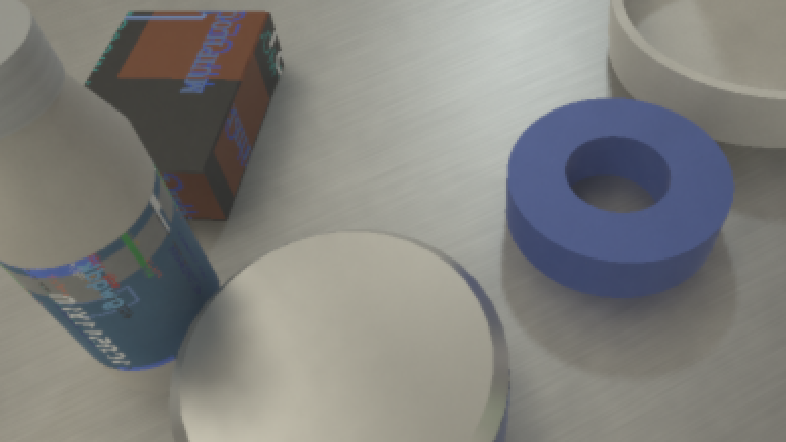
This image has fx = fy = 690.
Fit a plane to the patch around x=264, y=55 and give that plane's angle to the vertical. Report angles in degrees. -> 1
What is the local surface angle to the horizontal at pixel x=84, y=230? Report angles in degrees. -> 90
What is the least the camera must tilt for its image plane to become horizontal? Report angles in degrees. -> 39
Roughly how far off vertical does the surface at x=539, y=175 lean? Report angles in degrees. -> 90
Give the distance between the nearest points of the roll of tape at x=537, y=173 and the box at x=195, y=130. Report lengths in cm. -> 10
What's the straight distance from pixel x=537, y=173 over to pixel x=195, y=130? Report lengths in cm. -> 12
